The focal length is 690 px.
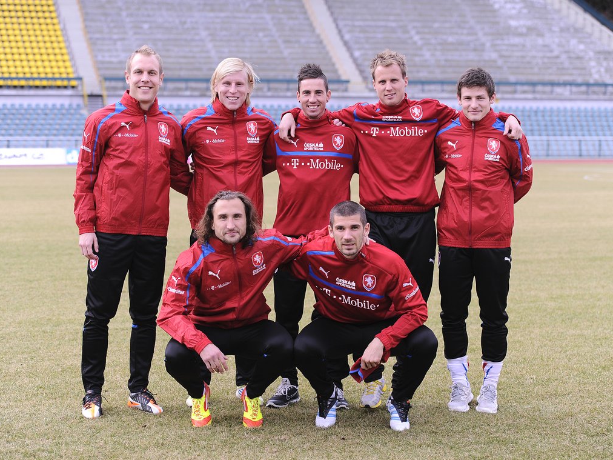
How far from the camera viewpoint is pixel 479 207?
399cm

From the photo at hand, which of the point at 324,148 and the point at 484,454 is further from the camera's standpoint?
the point at 324,148

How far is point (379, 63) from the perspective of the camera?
13.3ft

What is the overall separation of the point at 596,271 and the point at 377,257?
194 inches

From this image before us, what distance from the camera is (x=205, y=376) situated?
4108mm

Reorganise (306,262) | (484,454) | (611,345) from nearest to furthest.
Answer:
(484,454) → (306,262) → (611,345)

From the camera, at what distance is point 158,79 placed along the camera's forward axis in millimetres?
4006

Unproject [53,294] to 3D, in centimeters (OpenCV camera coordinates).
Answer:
(-248, 63, 669)

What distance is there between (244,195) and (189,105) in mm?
26217

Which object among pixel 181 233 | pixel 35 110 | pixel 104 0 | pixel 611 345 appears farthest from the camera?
pixel 104 0

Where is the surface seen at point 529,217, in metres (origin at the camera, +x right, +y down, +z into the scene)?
(4.05, -0.23, 12.49)

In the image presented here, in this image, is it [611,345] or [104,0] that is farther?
[104,0]

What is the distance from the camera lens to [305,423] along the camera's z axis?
3.79 meters

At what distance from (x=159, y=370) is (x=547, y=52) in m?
36.6

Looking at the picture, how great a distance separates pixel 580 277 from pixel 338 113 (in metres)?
4.40

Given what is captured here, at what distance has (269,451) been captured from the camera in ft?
11.1

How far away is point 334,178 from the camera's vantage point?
4.23 m

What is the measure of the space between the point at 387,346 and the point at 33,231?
842 centimetres

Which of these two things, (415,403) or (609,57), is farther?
(609,57)

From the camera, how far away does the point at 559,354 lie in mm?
4938

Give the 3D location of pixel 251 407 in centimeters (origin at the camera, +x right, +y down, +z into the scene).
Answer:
(-30, 97, 376)

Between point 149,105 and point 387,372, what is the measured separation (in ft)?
7.82

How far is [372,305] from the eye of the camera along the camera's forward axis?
12.8 ft
